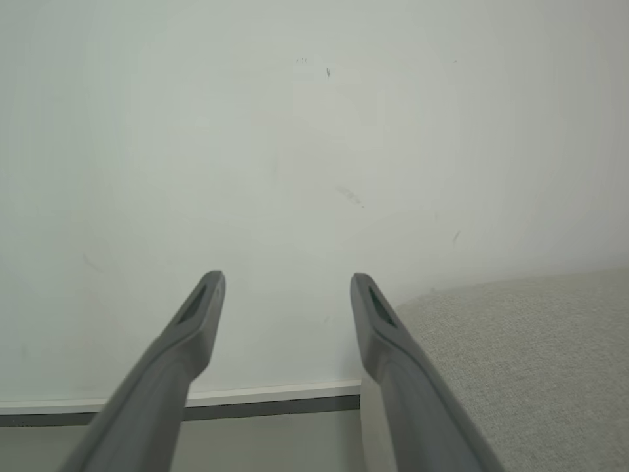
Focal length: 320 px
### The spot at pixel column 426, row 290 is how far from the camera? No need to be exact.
21 inches

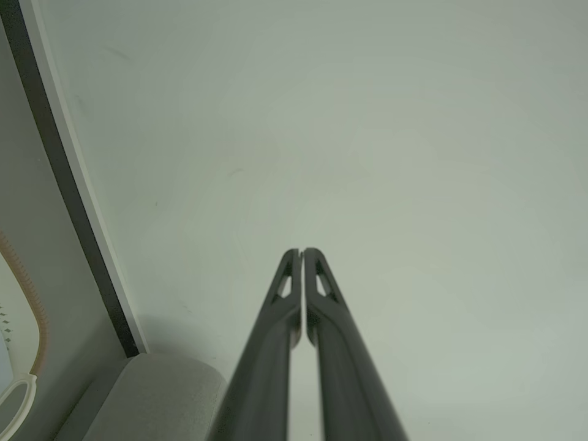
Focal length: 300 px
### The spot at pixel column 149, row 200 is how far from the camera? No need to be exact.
25 inches

